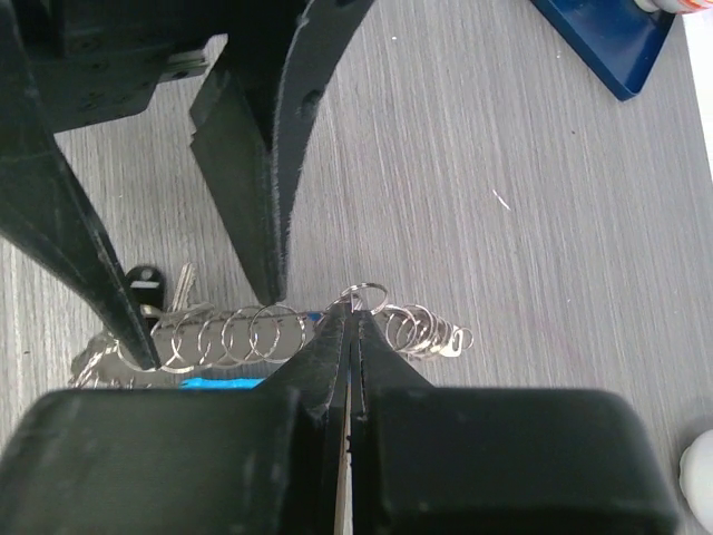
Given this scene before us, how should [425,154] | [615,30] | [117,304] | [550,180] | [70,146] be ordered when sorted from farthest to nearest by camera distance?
1. [615,30]
2. [550,180]
3. [425,154]
4. [70,146]
5. [117,304]

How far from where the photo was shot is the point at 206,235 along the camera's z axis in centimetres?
27.2

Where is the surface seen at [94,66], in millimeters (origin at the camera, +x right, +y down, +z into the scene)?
(-64, -49, 105)

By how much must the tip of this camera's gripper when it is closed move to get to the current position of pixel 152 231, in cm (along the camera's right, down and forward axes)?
(-12.1, -3.9, 11.0)

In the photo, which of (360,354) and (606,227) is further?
(606,227)

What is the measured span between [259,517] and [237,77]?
11.0 centimetres

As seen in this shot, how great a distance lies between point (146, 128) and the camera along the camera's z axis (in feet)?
0.87

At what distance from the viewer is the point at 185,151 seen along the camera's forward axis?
27.3 centimetres

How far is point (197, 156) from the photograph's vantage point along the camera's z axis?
0.16 m

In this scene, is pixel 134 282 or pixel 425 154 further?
pixel 425 154

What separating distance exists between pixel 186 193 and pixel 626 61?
0.47 m

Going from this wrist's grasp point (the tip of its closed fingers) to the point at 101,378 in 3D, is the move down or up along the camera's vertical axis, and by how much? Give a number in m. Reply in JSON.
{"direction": "down", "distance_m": 0.036}

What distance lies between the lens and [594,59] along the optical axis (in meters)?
0.43

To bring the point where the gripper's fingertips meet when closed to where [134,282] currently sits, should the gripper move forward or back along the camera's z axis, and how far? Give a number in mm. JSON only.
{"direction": "forward", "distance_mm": 102}

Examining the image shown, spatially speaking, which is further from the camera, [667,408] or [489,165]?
[667,408]

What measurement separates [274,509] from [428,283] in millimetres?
305

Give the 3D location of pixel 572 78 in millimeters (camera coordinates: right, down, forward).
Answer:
(211, -186, 427)

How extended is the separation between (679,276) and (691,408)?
13.4 cm

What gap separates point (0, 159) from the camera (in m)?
0.08

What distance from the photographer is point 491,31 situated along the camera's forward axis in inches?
15.40

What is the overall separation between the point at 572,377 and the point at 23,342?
39.7 centimetres

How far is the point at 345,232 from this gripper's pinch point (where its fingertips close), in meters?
0.17

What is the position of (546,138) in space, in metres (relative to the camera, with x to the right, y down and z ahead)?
(0.174, -0.119, 0.402)

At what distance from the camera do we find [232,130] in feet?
0.42

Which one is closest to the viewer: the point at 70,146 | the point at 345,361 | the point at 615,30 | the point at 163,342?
the point at 345,361

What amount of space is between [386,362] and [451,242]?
0.26 meters

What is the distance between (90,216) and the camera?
0.320 feet
